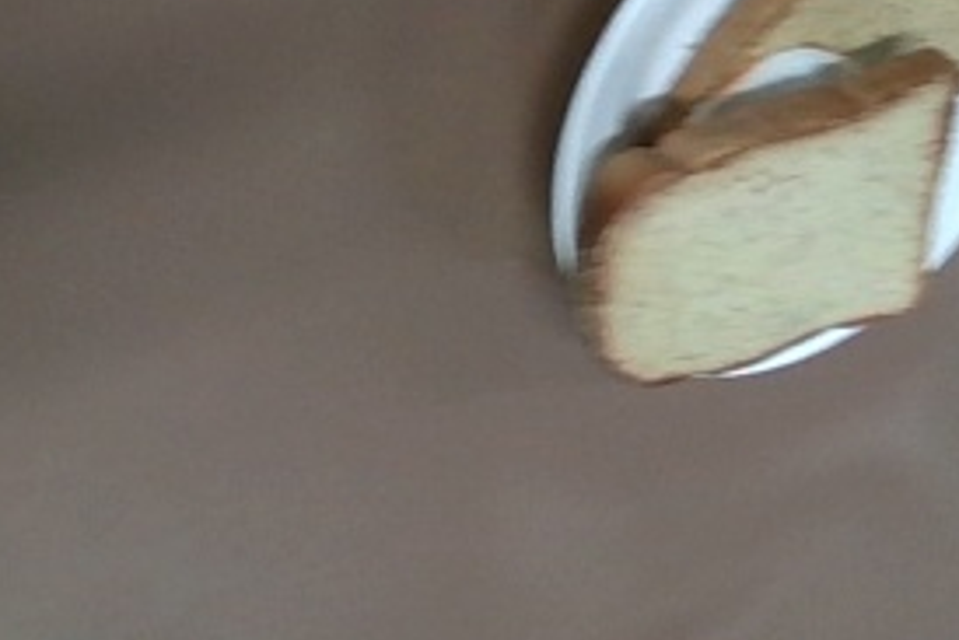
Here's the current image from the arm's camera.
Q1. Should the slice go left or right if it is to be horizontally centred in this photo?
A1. left

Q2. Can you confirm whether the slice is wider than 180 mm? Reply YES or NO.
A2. NO

